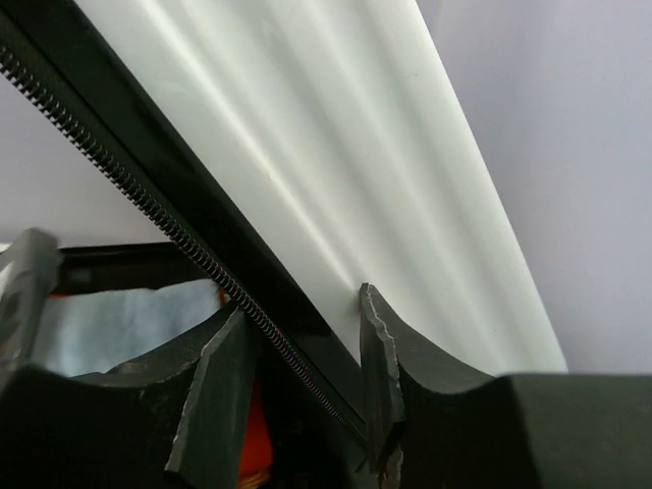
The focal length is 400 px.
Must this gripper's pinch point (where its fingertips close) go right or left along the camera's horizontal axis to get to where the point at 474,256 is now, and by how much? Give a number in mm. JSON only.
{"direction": "right", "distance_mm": 70}

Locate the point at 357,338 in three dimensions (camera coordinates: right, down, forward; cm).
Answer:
(1.2, 3.4, 15.3)

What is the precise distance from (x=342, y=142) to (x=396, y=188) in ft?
0.090

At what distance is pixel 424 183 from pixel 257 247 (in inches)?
2.71

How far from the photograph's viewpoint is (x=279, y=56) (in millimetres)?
118

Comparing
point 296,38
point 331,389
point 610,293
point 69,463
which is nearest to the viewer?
point 69,463

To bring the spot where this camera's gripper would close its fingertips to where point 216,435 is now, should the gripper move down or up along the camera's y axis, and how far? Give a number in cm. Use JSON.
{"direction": "down", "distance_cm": 2.2}

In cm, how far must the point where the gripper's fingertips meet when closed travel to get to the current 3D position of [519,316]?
11.1

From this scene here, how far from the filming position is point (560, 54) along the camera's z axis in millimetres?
332

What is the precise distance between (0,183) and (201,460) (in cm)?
70.5

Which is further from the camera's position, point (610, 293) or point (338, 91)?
point (610, 293)

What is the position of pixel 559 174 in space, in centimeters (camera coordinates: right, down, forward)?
(19.4, -6.3, 32.9)

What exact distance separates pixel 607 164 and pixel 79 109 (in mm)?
337

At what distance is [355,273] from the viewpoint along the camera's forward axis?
0.487 feet

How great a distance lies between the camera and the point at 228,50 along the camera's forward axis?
0.110 meters

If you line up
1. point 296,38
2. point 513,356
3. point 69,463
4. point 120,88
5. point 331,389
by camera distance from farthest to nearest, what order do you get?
1. point 513,356
2. point 331,389
3. point 296,38
4. point 120,88
5. point 69,463

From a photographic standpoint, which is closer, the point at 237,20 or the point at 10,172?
the point at 237,20

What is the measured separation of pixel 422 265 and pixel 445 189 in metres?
0.031

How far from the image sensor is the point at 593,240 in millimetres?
317

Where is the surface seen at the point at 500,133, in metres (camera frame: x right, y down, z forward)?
(0.175, -0.117, 0.398)

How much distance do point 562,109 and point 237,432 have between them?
1.157ft

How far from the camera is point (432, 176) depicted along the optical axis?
0.151m

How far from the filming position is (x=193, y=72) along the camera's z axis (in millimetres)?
105

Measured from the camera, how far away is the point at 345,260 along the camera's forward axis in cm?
14.5

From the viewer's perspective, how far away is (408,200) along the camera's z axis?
150 mm

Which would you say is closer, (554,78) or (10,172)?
(554,78)

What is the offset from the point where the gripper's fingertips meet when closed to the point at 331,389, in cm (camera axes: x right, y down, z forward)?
(0.8, 3.6, 0.0)
